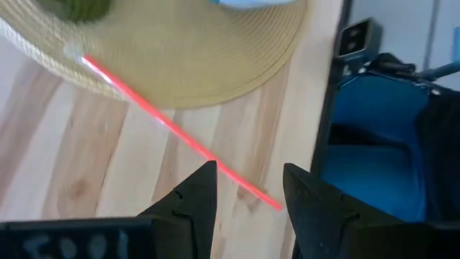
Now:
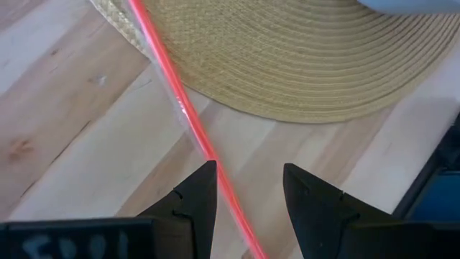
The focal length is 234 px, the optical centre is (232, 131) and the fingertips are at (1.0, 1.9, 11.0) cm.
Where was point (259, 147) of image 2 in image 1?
[217, 124]
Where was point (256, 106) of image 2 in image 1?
[203, 100]
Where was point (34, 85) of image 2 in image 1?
[70, 146]
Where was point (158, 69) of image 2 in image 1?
[136, 106]
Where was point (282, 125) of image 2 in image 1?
[225, 104]
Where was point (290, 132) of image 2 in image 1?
[231, 107]
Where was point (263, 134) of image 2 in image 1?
[215, 115]
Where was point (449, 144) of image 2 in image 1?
[336, 68]
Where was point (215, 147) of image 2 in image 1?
[191, 135]
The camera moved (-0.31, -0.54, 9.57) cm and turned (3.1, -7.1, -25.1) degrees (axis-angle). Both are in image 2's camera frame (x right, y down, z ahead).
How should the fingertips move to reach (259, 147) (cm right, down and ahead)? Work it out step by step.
Match in image 1: (217, 124)
Lens distortion: small
With the camera's turn undone = (217, 124) rotated by (-3.1, 7.1, 25.1) degrees = (247, 137)
Shift in x = 247 - 259 = -12 px
Pixels from centre = 247 - 232 = 15 px
Depth = (focal length · move right - pixels from centre · move ahead) / shift = (234 · (-0.31) - 15 · 9.57) / (-12) = (-72.54 - 143.55) / (-12) = -216.09 / (-12) = 18.0 cm
Right of the camera = (x - centre x) · depth / focal length = (259 - 232) · 18.0 / 234 = 2.1 cm
Down from the camera = (y - centre y) · depth / focal length = (147 - 131) · 18.0 / 234 = 1.2 cm
Offset = (right, down, depth) - fingertips = (2.1, 1.2, 18.0) - (1.0, 1.9, 11.0) = (1.1, -0.7, 7.0) cm
Would closing now pinch that exact spot? no
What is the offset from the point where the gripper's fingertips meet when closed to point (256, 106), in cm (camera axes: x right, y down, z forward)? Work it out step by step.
Match in image 1: (203, 100)
Lens distortion: small, but there's too little parallax to triangulate reliably
Depth ≈ 17.3 cm
Right of the camera = (x - centre x) · depth / focal length = (256 - 232) · 17.3 / 234 = 1.8 cm
Down from the camera = (y - centre y) · depth / focal length = (106 - 131) · 17.3 / 234 = -1.8 cm
Offset = (right, down, depth) - fingertips = (1.8, -1.8, 17.3) - (1.0, 1.9, 11.0) = (0.8, -3.7, 6.3) cm
Would closing now pinch that exact spot? no
